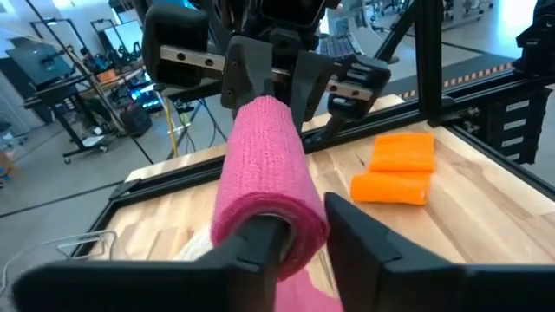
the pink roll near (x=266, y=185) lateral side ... left
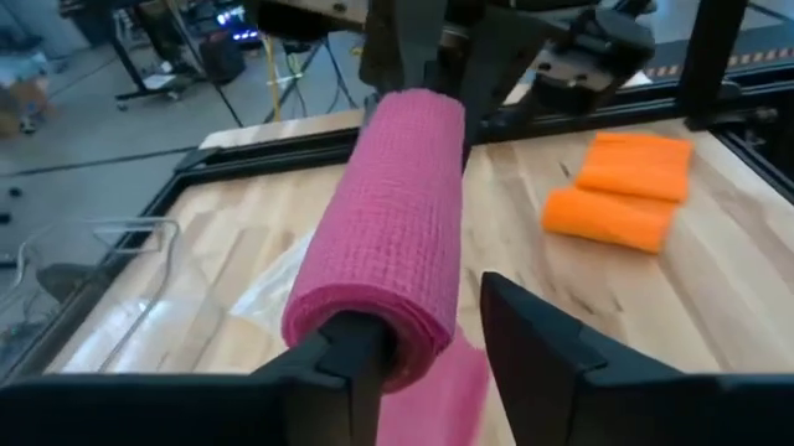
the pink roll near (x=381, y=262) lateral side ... left
